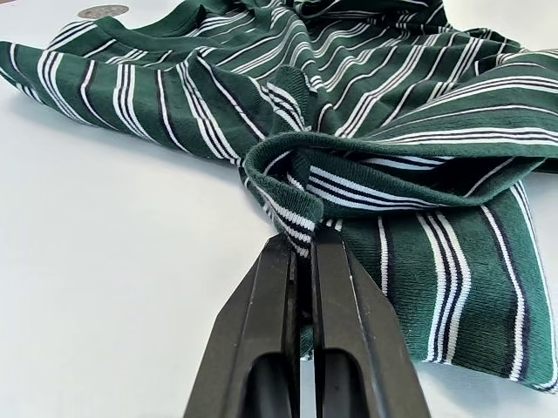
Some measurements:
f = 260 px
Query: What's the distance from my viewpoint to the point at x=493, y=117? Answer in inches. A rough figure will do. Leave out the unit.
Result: 5
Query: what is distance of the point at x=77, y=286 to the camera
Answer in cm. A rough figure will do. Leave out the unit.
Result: 12
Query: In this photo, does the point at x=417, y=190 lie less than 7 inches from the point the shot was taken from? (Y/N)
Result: Y.
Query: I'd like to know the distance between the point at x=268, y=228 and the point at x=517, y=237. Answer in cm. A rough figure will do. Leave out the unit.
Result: 10
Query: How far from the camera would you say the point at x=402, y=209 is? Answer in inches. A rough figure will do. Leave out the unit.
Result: 4
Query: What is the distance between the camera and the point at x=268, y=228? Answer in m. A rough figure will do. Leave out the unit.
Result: 0.14
